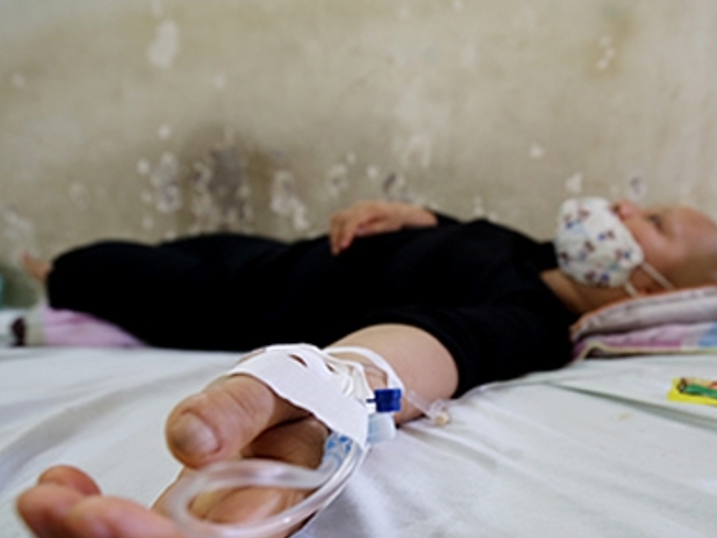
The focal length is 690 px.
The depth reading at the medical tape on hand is 9 in.
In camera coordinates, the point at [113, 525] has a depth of 7 in.
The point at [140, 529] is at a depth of 8 in.
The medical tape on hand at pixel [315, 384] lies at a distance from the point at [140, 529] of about 3 in.
